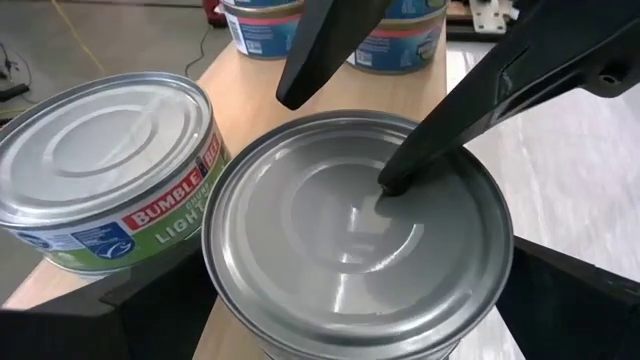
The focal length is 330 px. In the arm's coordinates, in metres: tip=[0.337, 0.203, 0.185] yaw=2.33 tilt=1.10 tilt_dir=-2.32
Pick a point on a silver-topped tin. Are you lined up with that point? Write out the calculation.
Silver-topped tin: at (349, 220)
Spot straight below the gripper: (352, 239)
Gap right in the picture ≈ -0.001 m
Gap up in the picture ≈ -0.002 m
Picture right, in the arm's axes = (cos(yaw), sin(yaw)) = (cos(2.33), sin(2.33)) = (-0.688, 0.725)
Picture up, in the arm's axes = (-sin(yaw), cos(yaw)) = (-0.725, -0.688)
Move = gap right · picture right + gap up · picture up = -0.001 · (-0.688, 0.725) + (-0.002) · (-0.725, -0.688) = (0.002, 0.001) m
Goal = tip + move = (0.337, 0.203) + (0.002, 0.001) = (0.339, 0.204) m
Length of the move = √(0.002² + 0.001²) = 0.002 m
Lined up (within 0.02 m)? 0.002 < 0.02, so yes
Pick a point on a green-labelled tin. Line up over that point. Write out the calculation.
Green-labelled tin: at (105, 164)
Spot straight below the gripper: (352, 239)
Gap right in the picture ≈ -0.086 m
Gap up in the picture ≈ 0.022 m
Picture right, in the arm's axes = (cos(yaw), sin(yaw)) = (cos(2.33), sin(2.33)) = (-0.688, 0.725)
Picture up, in the arm's axes = (-sin(yaw), cos(yaw)) = (-0.725, -0.688)
Move = gap right · picture right + gap up · picture up = -0.086 · (-0.688, 0.725) + 0.022 · (-0.725, -0.688) = (0.043, -0.077) m
Goal = tip + move = (0.337, 0.203) + (0.043, -0.077) = (0.380, 0.126) m
Length of the move = √(0.043² + (-0.077)²) = 0.088 m
Lined up to begin with (within 0.02 m)? 0.088 ≥ 0.02, so no
